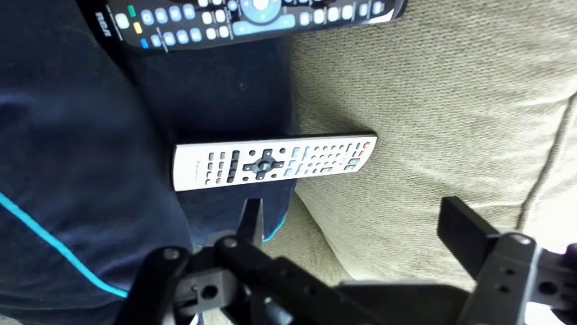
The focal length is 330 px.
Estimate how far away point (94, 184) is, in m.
0.20
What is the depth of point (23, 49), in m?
0.16
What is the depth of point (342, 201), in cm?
38.5
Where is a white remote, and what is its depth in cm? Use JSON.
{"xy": [217, 164], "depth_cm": 27.6}
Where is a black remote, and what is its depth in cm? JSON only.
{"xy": [141, 27], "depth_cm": 20.6}
